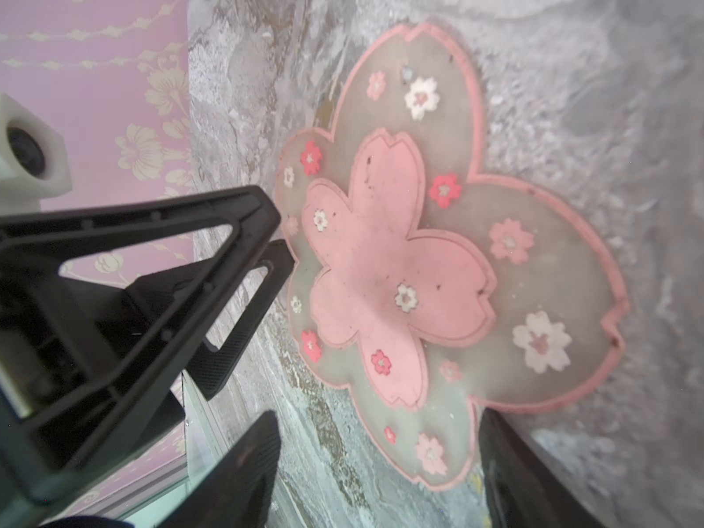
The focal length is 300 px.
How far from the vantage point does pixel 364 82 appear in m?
0.110

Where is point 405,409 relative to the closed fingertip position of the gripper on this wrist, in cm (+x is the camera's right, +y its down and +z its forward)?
(1.5, 0.8, 2.7)

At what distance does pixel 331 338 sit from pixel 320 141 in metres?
0.089

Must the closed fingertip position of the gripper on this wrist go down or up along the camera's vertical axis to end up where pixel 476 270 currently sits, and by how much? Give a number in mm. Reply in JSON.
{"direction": "up", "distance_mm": 47}

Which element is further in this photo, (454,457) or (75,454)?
(454,457)

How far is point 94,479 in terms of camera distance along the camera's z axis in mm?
76

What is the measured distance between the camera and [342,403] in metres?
0.158

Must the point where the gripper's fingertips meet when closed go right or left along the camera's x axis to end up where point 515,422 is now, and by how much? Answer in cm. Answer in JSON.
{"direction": "right", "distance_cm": 4.2}

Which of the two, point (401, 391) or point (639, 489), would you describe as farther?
point (401, 391)

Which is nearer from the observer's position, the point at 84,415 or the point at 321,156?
the point at 84,415

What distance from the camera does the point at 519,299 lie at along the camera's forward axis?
0.080 m

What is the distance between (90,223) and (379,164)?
0.088 m

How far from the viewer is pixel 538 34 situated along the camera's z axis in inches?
2.60

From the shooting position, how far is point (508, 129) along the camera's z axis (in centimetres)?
7.5

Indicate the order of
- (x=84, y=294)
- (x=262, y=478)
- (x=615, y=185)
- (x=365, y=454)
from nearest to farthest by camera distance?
(x=615, y=185) → (x=262, y=478) → (x=84, y=294) → (x=365, y=454)

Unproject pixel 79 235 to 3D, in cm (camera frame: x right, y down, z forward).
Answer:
(-7.1, -0.7, 8.5)

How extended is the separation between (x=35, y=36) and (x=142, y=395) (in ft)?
1.033

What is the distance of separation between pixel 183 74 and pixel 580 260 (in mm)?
369

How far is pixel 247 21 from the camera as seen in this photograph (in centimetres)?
16.6

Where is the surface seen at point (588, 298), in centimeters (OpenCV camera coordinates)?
(5.7, 0.8, 6.8)

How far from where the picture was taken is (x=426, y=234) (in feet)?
0.326

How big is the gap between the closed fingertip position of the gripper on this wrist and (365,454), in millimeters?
68

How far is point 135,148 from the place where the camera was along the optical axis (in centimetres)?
31.4

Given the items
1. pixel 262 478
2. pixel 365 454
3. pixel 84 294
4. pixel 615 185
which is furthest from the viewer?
pixel 365 454

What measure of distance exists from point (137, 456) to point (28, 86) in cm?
30.4

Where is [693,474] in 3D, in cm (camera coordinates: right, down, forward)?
(7.3, 4.2, 5.8)
